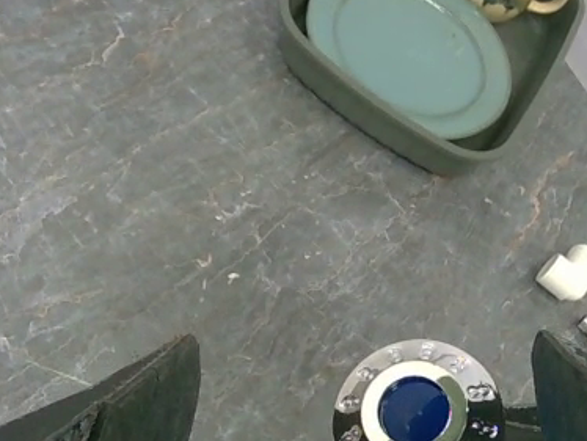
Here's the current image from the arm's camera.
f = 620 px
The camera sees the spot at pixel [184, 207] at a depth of 19.9 in.
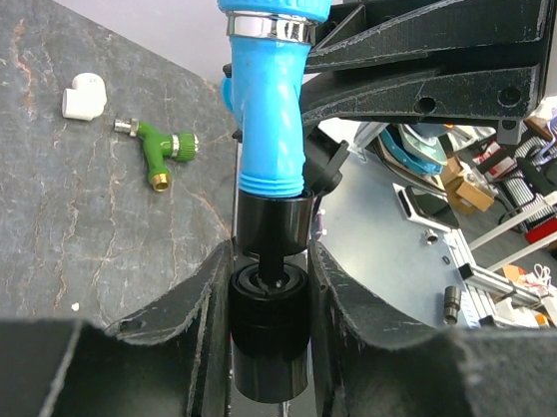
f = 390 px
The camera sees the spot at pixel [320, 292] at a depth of 3.8 in.
